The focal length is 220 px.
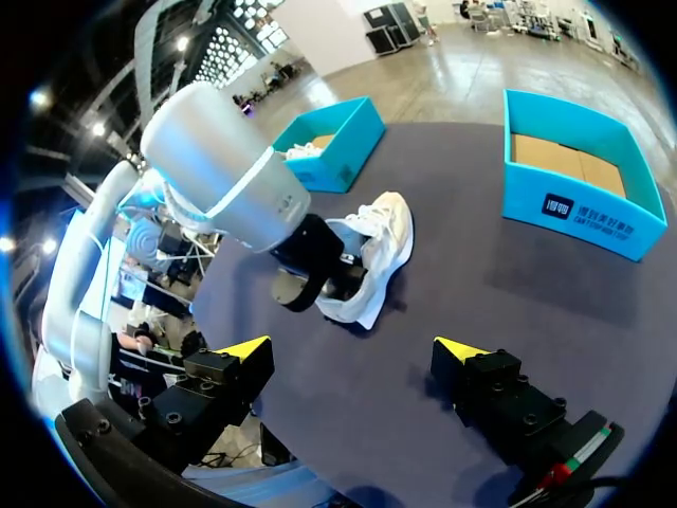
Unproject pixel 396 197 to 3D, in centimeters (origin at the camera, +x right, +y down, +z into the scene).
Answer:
(8.6, -12.7, 43.3)

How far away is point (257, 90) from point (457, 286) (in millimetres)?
8312

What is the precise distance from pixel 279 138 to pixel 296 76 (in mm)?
7330

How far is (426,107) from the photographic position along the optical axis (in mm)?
1955

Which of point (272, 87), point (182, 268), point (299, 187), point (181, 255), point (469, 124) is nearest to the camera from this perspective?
point (299, 187)

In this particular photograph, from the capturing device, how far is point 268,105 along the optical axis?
5.188 metres

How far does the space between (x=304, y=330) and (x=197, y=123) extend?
17.43 inches

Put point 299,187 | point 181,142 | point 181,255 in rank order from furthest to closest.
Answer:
1. point 181,255
2. point 299,187
3. point 181,142

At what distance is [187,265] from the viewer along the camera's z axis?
2676 millimetres

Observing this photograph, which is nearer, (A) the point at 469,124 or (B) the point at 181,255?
(A) the point at 469,124

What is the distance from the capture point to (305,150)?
2.054ft

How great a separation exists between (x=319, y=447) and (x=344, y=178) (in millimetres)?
654

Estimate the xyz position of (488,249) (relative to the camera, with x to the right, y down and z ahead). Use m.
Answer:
(0.248, -0.020, 0.357)

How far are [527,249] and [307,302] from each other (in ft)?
1.259

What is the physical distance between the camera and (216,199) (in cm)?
16.6

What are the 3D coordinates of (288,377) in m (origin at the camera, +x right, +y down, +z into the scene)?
(-0.148, 0.265, 0.439)

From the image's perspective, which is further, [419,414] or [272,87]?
[272,87]

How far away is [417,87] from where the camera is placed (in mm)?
2262

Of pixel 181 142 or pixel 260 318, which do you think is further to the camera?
pixel 260 318

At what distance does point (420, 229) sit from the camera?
1.458 ft

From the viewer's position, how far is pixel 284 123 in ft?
11.745

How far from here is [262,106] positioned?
5.450m

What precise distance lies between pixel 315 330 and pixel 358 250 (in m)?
0.209
